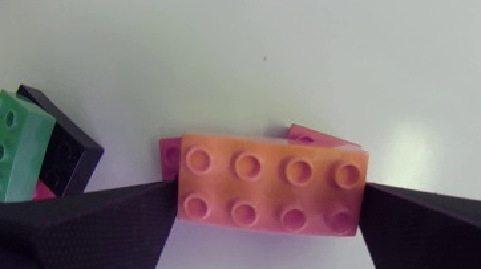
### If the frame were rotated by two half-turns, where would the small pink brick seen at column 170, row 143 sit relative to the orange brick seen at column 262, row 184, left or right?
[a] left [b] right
[a]

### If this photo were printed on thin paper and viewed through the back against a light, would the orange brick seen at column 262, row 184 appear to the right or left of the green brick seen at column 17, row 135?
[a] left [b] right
[a]

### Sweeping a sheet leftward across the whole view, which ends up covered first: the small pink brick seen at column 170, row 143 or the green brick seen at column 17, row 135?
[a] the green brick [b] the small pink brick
[b]

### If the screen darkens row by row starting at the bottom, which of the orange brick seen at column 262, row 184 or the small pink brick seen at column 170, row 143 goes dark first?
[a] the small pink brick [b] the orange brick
[b]

